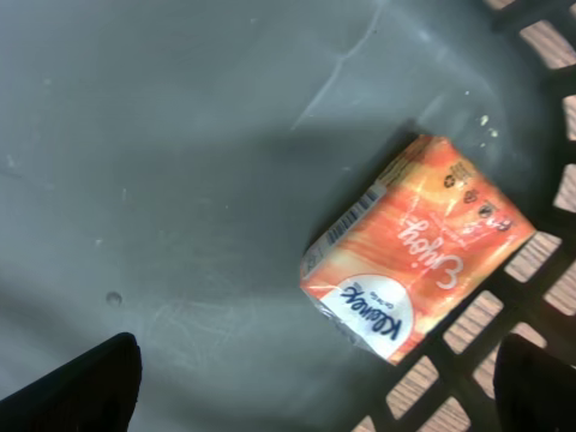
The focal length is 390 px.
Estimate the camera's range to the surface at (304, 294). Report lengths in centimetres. Around 18 centimeters
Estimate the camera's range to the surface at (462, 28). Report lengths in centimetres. Around 15 centimeters
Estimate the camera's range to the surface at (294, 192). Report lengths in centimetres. Around 17 centimeters
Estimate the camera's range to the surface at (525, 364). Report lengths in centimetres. Around 8 centimeters
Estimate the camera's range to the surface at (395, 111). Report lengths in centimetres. Around 16 centimeters
